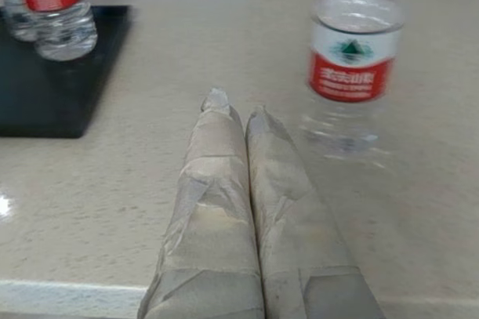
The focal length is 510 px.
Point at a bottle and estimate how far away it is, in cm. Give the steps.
Location: (356, 8)
Opposite edges: (312, 11), (403, 20)
Size in pixels = sqrt((403 - 312)**2 + (20 - 11)**2) = 91 px
True size ~ 6.0 cm
Depth = focal length * true size / size in pixels = 510 * 6.0 / 91 = 33.6 cm
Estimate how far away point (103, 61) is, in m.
0.537
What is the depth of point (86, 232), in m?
0.372
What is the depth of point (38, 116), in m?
0.473
